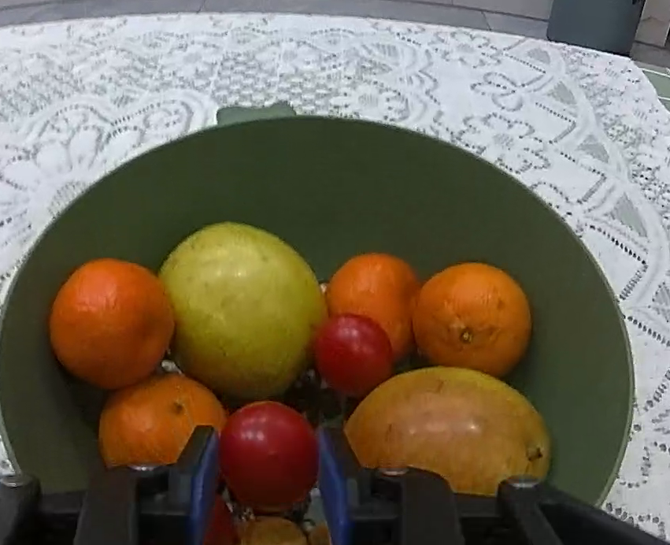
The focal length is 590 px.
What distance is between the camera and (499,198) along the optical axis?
0.222 m

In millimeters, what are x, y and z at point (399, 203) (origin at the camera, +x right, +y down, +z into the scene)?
(27, -29, 244)

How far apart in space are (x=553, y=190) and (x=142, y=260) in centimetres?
25.2

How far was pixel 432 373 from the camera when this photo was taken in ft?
0.620

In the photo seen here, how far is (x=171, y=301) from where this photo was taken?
208 mm

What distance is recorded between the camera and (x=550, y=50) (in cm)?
49.5

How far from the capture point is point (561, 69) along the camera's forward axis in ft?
1.534

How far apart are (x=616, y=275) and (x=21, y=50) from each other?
1.682ft

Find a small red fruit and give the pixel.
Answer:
(268, 454)

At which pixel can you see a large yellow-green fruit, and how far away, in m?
(241, 307), 0.204 m

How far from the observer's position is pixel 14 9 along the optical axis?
154.6 cm

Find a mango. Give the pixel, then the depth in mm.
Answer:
(446, 430), 170 mm

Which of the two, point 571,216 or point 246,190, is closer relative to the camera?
point 246,190

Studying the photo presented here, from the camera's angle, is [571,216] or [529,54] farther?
[529,54]

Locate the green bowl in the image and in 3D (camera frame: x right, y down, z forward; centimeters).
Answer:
(579,276), at (8.7, 0.0, 19.7)

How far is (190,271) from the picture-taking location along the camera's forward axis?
0.209 meters

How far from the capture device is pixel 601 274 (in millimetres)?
188

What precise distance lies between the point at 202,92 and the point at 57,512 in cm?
36.9

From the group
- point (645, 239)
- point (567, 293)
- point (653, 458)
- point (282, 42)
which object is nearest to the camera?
point (567, 293)

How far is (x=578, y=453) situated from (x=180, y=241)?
16.9 centimetres

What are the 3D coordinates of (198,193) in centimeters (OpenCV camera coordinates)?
(-5.5, -3.2, 23.4)
